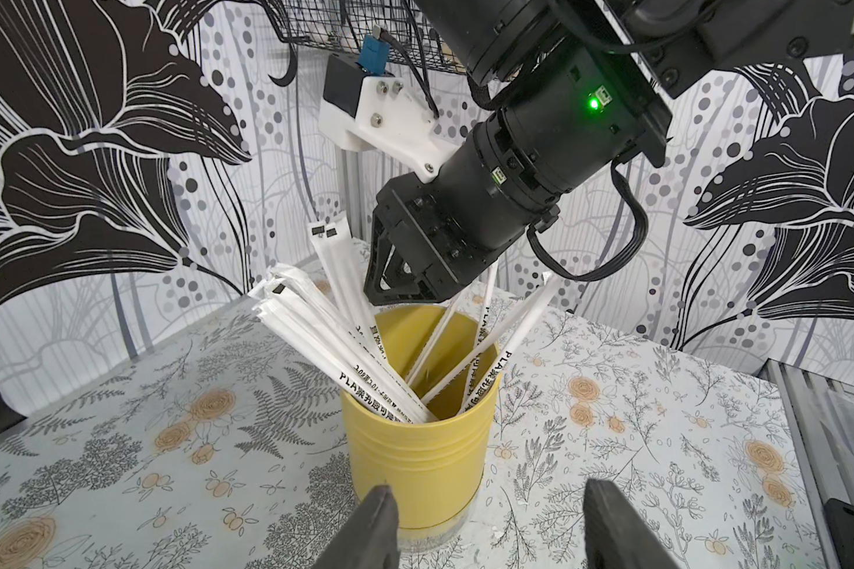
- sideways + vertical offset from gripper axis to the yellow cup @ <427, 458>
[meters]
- 0.037 meters to the left, 0.121 meters down.
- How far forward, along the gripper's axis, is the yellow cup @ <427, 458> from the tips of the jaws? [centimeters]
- About 11.1 centimeters.
